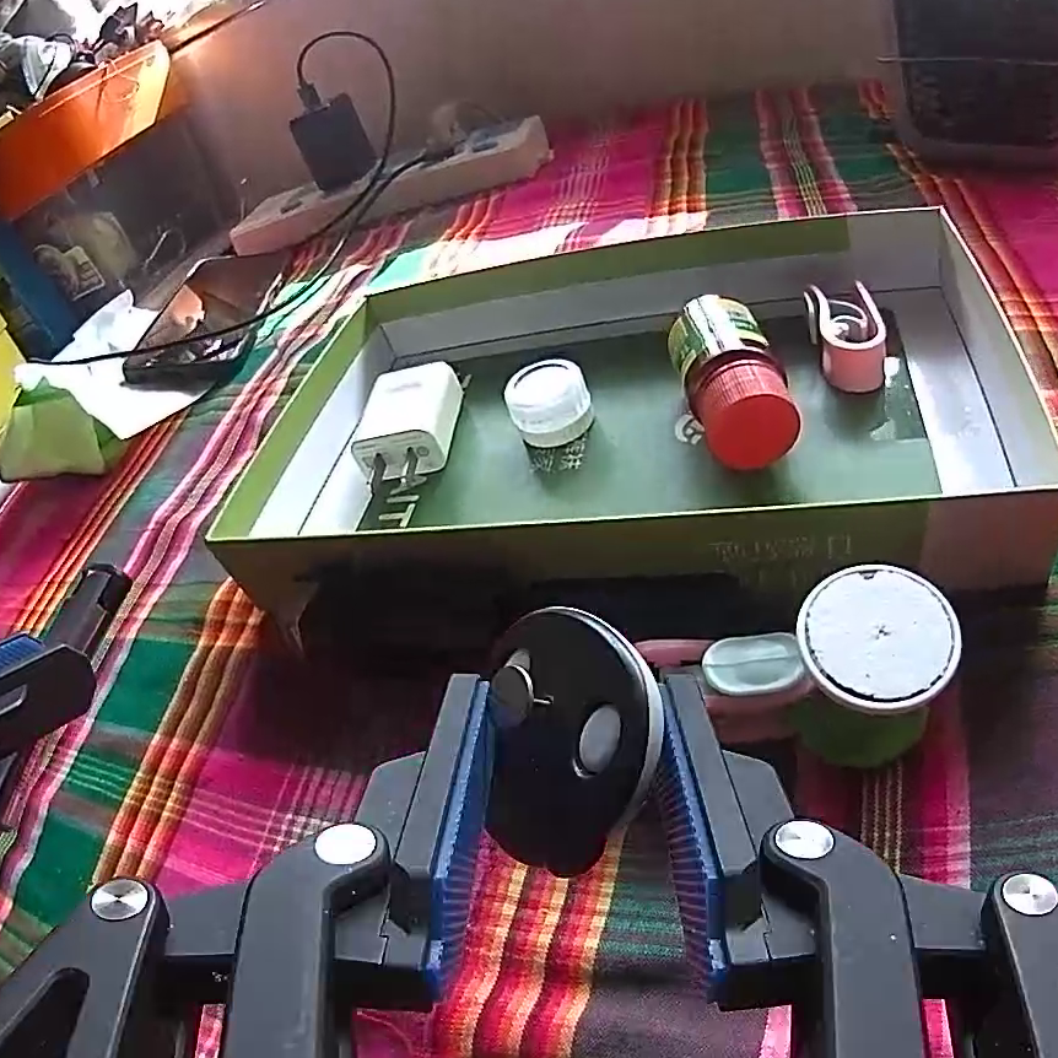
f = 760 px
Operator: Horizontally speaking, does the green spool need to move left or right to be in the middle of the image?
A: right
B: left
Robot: B
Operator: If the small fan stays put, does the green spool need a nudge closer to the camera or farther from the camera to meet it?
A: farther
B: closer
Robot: A
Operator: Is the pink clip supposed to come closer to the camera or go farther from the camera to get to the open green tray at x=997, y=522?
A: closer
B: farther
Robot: A
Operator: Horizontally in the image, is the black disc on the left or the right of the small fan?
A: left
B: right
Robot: A
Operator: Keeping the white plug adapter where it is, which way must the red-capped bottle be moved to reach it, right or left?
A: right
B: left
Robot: B
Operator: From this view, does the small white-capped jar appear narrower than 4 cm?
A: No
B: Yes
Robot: B
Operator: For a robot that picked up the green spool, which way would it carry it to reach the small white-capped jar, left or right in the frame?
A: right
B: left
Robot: B
